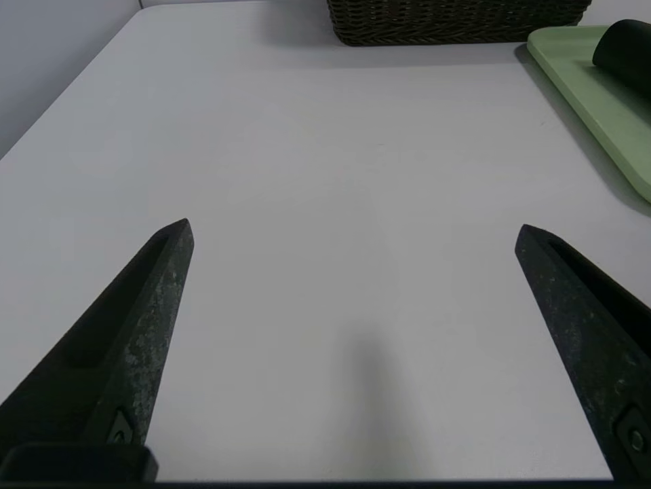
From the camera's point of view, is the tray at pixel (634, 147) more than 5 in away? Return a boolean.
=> True
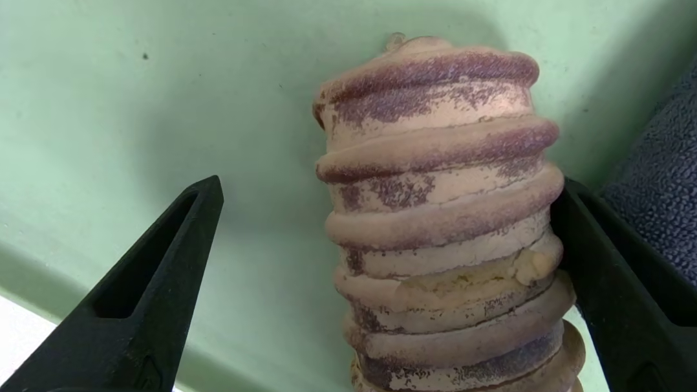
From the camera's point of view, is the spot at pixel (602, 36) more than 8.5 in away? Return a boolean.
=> False
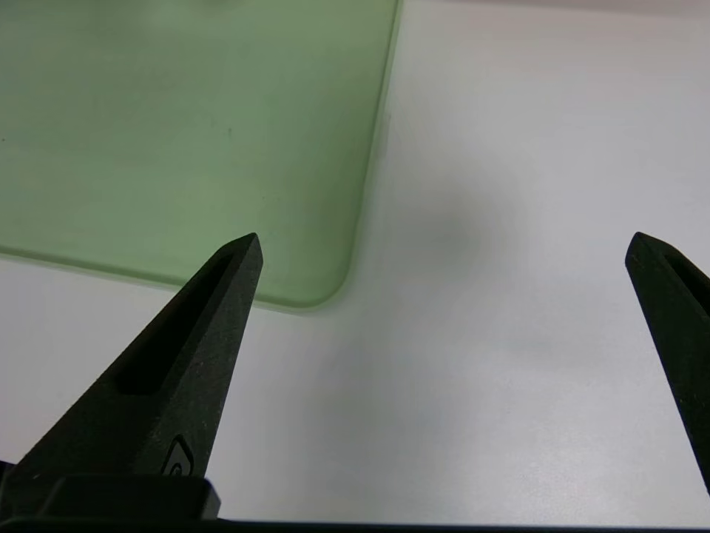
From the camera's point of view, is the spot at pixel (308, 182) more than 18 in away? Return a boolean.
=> False
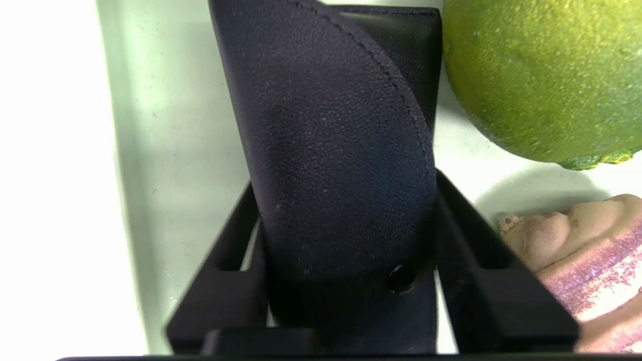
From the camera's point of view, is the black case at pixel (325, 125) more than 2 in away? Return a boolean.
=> True
